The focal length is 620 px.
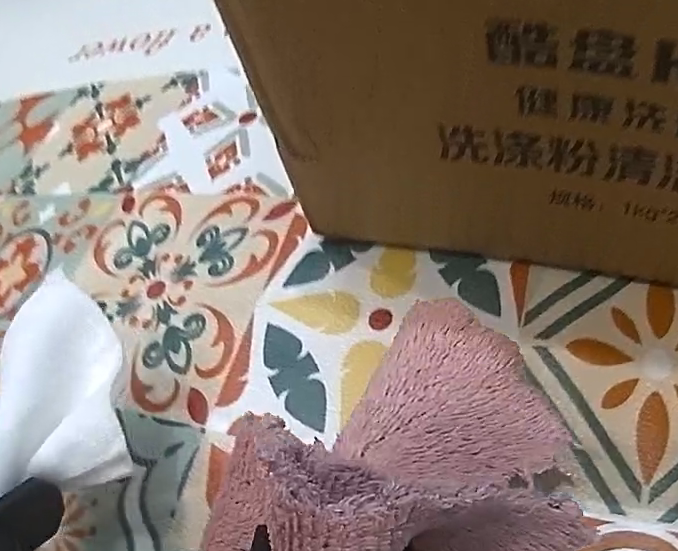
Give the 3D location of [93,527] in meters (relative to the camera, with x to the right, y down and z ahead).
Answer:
(-0.082, 0.081, 0.180)

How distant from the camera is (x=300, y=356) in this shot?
20.1cm

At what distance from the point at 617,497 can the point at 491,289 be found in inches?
3.08

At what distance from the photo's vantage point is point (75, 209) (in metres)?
0.280

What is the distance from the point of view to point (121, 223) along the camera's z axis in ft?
0.856

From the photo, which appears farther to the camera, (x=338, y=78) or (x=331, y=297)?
(x=331, y=297)

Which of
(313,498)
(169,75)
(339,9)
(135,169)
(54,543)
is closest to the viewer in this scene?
(313,498)

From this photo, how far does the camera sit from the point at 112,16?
41.3 centimetres

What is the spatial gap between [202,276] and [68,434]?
92 millimetres

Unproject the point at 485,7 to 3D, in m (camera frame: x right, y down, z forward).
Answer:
(0.031, -0.059, 0.123)

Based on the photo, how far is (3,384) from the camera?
154mm

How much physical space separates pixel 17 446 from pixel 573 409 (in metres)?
0.157

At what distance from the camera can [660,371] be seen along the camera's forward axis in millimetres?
168

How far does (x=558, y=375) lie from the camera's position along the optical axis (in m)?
0.176

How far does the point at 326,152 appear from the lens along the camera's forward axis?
180mm

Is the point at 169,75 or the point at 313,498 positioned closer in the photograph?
the point at 313,498

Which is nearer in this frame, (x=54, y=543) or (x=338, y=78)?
(x=338, y=78)

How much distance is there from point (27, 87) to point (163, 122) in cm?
16.5

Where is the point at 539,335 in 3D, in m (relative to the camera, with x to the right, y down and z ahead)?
(0.062, 0.017, 0.185)

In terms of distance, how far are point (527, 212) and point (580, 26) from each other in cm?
6.8

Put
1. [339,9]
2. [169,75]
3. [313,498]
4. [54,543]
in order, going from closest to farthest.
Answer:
[313,498], [339,9], [54,543], [169,75]

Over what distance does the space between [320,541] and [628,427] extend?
10.8cm

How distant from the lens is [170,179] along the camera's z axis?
27.1 centimetres
